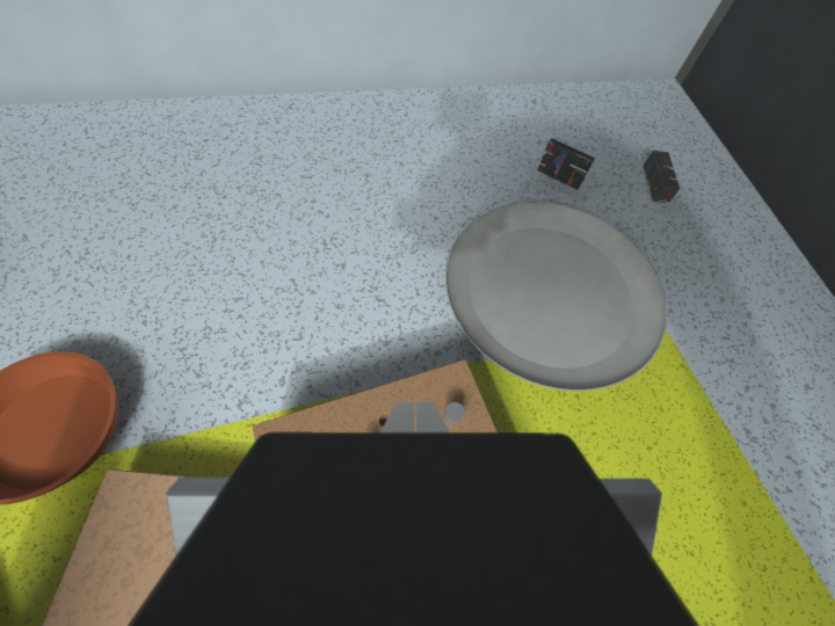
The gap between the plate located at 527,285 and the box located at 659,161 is 8.8cm.
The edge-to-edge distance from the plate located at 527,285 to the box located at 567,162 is 4.9cm.
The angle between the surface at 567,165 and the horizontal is 90 degrees.
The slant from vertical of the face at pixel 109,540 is 90 degrees.
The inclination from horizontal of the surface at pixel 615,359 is 18 degrees.
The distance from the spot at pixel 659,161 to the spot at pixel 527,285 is 24.0cm.
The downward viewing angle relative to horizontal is 61 degrees.
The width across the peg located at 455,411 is 1.3cm.
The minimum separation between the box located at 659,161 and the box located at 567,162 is 8.3cm.
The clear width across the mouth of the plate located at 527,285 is 21.1cm.
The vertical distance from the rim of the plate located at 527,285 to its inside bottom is 1.3cm.
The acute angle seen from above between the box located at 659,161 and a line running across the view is 86 degrees.
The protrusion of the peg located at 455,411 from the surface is 1.4cm.
